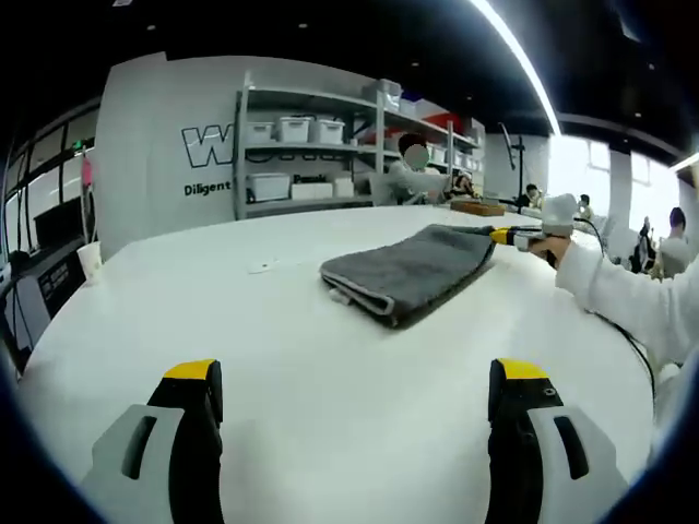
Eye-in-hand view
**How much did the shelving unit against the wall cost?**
The photo can't tell us what the shelving unit cost.

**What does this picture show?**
A fisheye view over a white table with a folded grey cloth on it, gripper jaws in the foreground, and shelves and people in the background.

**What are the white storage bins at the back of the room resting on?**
Metal shelves

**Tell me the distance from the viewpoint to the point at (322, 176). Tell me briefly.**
Around 2.800 m.

